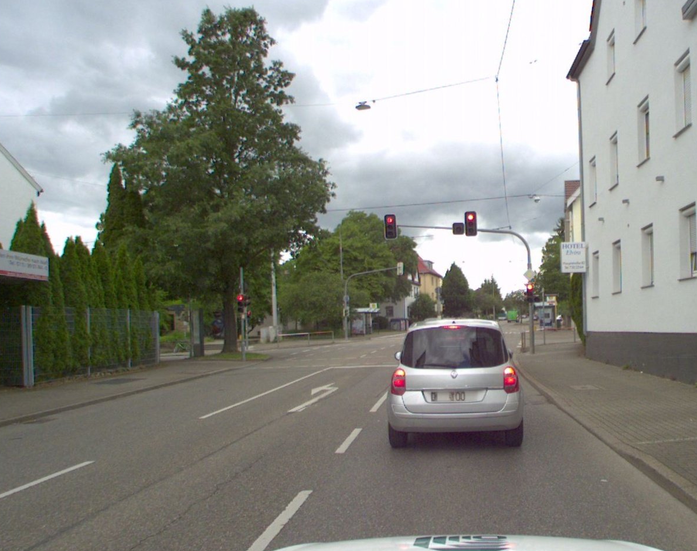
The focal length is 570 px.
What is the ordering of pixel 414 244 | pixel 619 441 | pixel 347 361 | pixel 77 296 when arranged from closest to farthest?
pixel 619 441 → pixel 77 296 → pixel 347 361 → pixel 414 244

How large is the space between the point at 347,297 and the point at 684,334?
4066cm

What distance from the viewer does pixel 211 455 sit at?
699 cm

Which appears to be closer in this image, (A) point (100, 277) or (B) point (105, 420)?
(B) point (105, 420)

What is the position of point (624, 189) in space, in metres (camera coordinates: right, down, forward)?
(7.34, -2.28, 14.19)

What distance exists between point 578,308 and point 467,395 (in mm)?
13952

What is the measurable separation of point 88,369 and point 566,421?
51.5ft

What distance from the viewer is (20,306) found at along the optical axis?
56.2 ft

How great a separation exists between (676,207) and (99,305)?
56.7ft

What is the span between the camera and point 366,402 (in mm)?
10846

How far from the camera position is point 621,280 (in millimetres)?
14490

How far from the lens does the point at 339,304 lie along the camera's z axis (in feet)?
175

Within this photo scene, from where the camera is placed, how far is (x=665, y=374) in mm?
11358

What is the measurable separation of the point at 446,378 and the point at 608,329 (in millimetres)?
11163

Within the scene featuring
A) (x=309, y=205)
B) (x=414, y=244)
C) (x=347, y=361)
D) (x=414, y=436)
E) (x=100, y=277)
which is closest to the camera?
(x=414, y=436)

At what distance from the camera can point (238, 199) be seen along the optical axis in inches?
1026

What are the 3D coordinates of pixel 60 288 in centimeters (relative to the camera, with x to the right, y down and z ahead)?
(-798, 46, 1815)

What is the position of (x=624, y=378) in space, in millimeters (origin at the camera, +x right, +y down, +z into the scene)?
(6232, 2266, 11744)

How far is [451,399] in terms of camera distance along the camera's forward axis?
6466mm

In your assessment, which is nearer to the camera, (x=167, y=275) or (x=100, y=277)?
(x=100, y=277)

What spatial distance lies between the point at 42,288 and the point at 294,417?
36.4 ft

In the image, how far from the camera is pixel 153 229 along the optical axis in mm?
34018

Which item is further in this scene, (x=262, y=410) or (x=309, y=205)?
(x=309, y=205)
